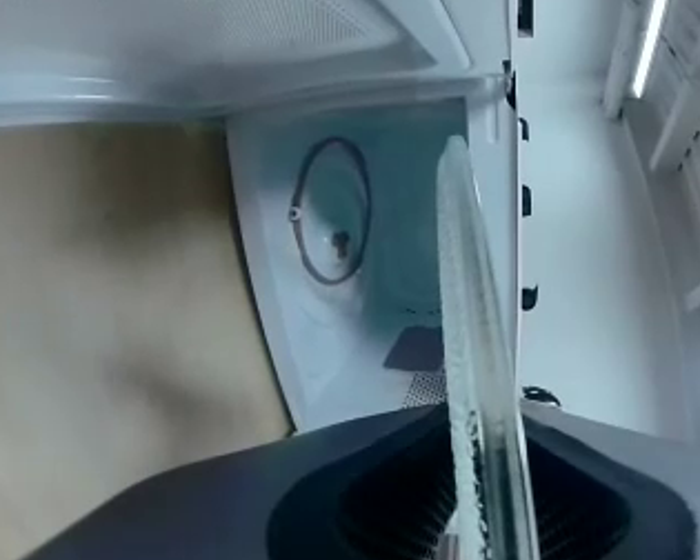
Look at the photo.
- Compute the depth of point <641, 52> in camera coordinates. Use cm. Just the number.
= 187
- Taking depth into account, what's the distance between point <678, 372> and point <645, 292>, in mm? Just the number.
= 799
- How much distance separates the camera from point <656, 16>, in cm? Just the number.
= 149
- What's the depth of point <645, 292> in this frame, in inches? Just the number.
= 89
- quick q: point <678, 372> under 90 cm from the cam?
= no
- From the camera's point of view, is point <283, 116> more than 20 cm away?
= yes
